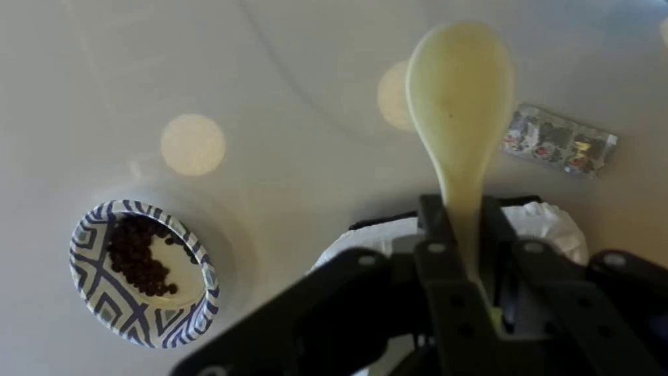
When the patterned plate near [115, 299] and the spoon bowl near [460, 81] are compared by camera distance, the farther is the patterned plate.
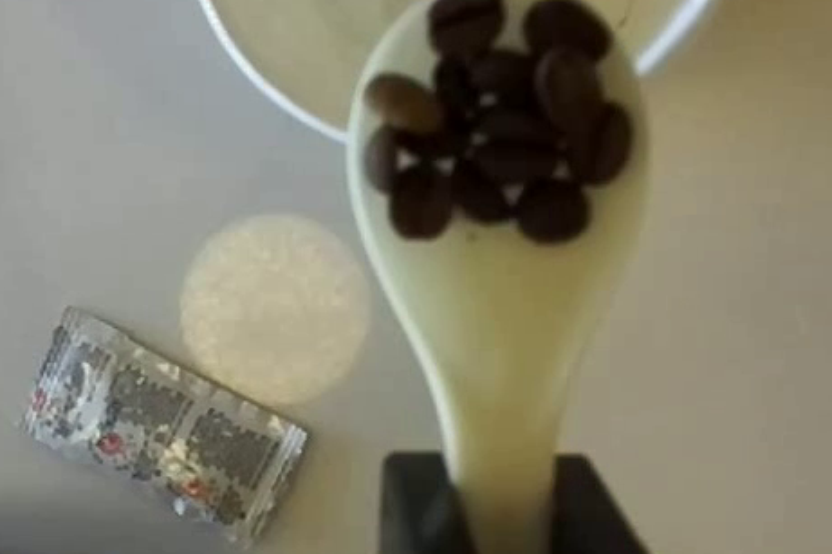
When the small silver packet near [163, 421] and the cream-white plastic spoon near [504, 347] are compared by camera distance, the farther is the small silver packet.
